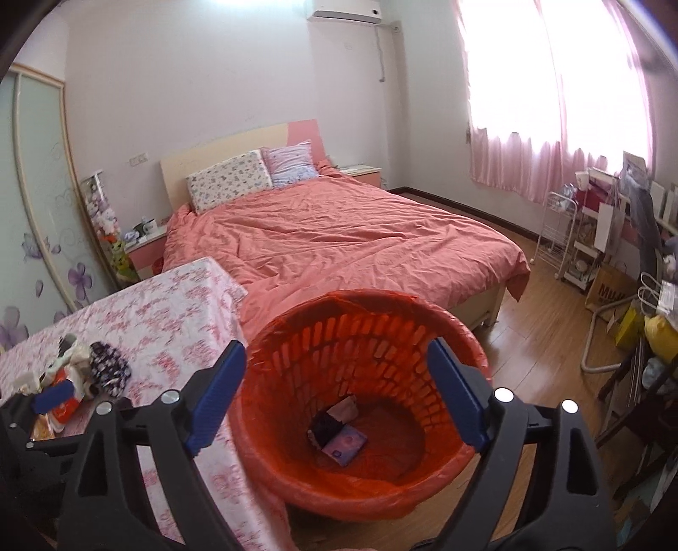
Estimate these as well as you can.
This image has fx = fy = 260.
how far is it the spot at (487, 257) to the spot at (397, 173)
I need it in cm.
The distance is about 246.0 centimeters.
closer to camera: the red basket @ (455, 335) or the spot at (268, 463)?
The spot at (268, 463) sits closer.
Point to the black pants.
I can't spot any black pants.
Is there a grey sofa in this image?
No.
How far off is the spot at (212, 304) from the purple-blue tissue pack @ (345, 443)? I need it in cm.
It comes to 32.4 centimeters.
